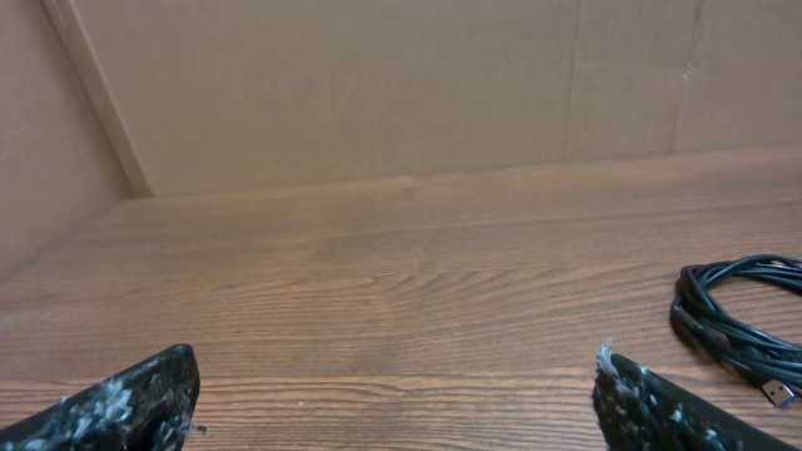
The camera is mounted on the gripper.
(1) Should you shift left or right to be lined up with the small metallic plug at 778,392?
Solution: right
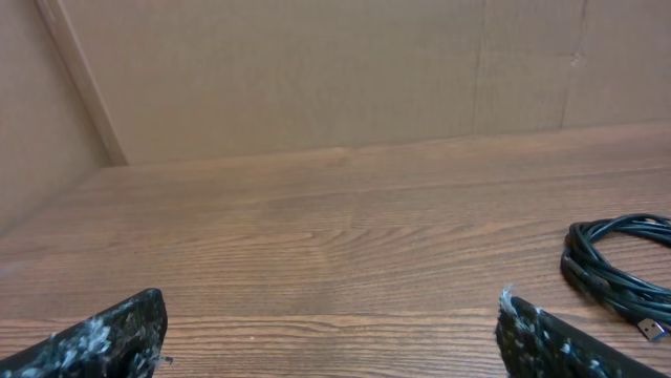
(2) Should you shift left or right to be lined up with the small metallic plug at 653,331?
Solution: right
